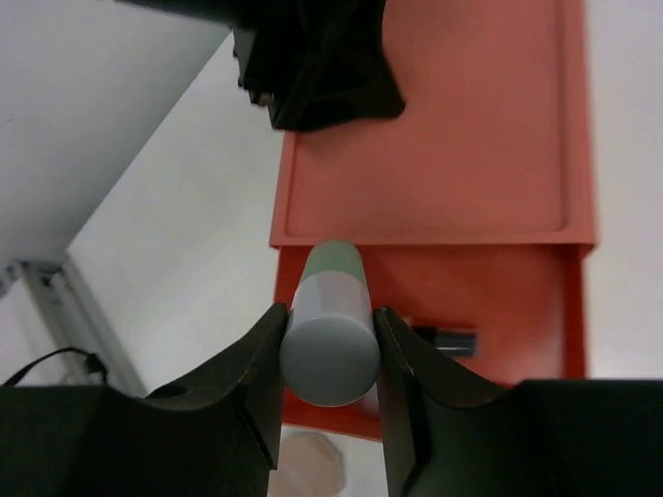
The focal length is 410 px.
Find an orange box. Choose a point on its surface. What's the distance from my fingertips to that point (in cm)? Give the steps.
Where the fingertips would meet: at (331, 312), depth ~ 14.9 cm
Orange box: at (461, 196), depth ~ 22.9 cm
Ahead = object depth - fingertip depth = 22.9 - 14.9 = 8.0 cm
Right of the fingertips ~ 7.2 cm
Down from the fingertips ~ -5.4 cm
Distance = sqrt(ahead**2 + right**2 + down**2) = sqrt(8.0**2 + 7.2**2 + (-5.4)**2) = 12.0 cm
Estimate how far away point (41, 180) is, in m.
0.591
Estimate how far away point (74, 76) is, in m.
0.532
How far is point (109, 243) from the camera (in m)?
0.555
